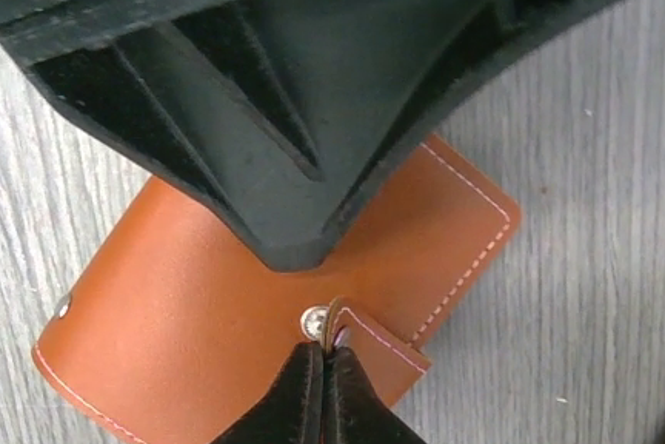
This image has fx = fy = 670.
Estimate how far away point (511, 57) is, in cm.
8.2
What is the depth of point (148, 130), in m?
0.107
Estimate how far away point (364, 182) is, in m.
0.117
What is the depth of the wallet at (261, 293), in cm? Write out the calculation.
Physical span ≈ 12.0 cm
Edge pixels: (33, 358), (517, 222)
Apparent span = √((517 - 33)² + (358 - 222)²) = 503 px
Depth = focal length × physical span / apparent span = 670 × 12.0 / 503 = 16.0 cm
